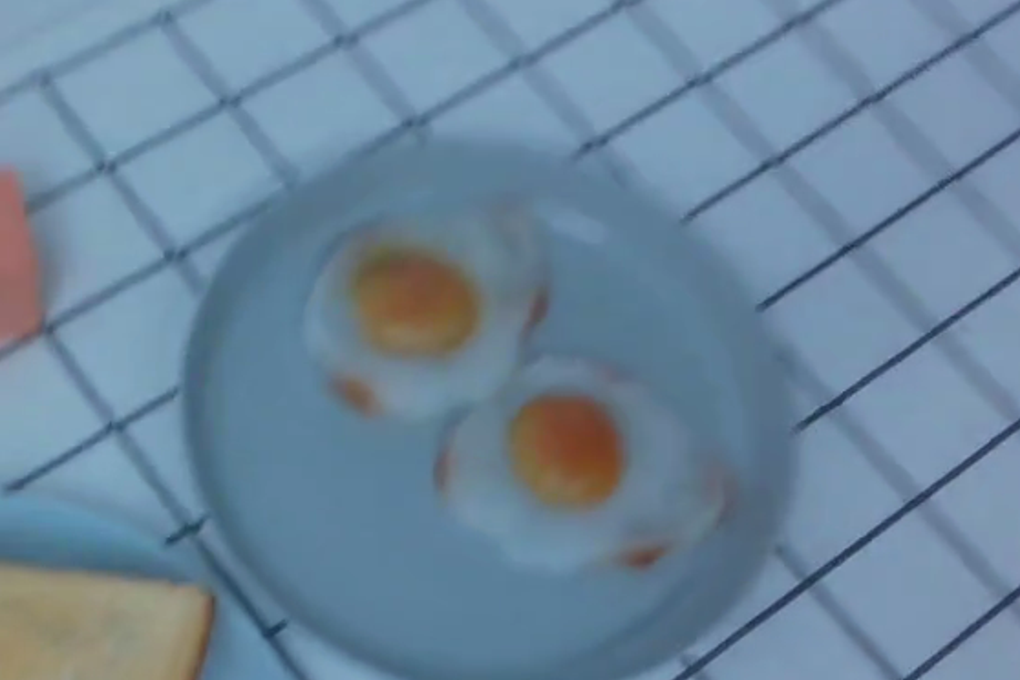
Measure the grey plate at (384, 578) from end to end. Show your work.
Actual size ≈ 19.9 cm
Edge pixels: (213, 283), (762, 558)
Size in pixels = √((762 − 213)² + (558 − 283)²) = 614 px
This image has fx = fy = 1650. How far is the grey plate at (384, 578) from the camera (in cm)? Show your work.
Distance = focal length × actual size / size in pixels = 1650 × 19.9 / 614 = 53.5 cm
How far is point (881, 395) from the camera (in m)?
0.574
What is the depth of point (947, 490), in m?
0.555
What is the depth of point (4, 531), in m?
0.501
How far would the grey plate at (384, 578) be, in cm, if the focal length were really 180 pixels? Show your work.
Distance = focal length × actual size / size in pixels = 180 × 19.9 / 614 = 5.8 cm
